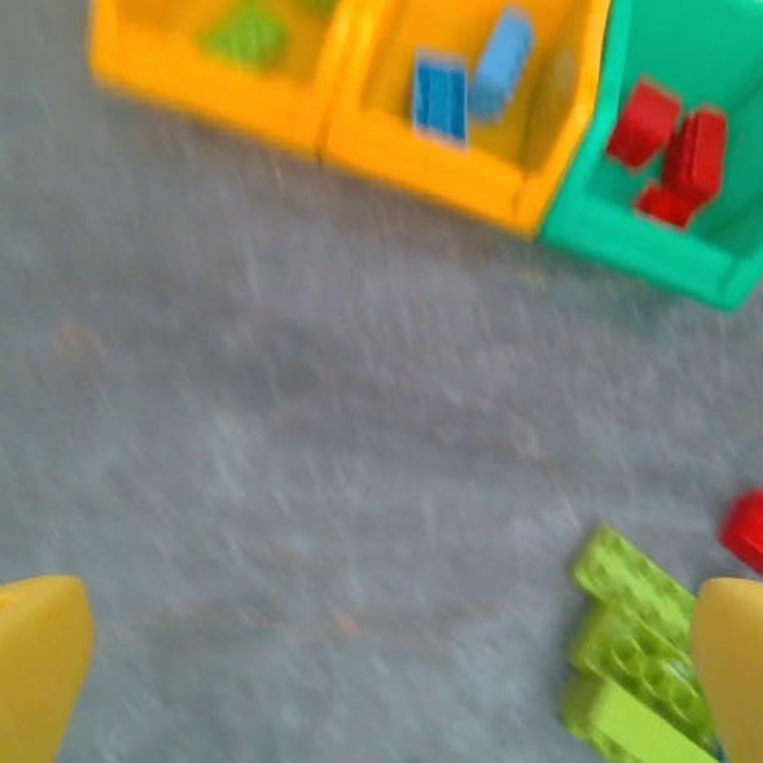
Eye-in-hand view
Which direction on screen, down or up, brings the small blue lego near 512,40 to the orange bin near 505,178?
down
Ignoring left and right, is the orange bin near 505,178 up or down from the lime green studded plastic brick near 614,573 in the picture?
up
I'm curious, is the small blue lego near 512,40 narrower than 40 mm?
yes
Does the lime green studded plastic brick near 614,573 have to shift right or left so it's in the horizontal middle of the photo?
left
